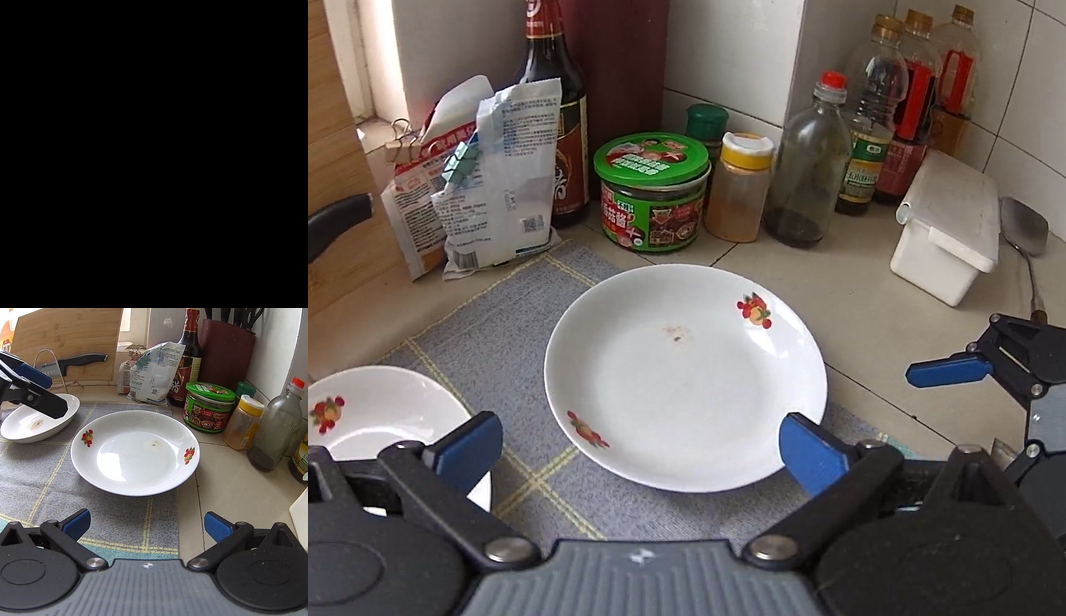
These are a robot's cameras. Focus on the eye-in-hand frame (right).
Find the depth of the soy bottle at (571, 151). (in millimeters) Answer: I'd estimate 368 mm.
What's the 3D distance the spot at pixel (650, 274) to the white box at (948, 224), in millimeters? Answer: Around 285 mm, point to point.
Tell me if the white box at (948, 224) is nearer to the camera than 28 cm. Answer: No
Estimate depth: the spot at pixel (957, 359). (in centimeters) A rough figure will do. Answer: Depth: 24 cm.
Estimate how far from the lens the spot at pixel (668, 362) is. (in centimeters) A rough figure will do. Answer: That's 32 cm.
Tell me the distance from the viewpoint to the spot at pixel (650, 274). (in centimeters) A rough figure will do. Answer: Estimated at 34 cm.
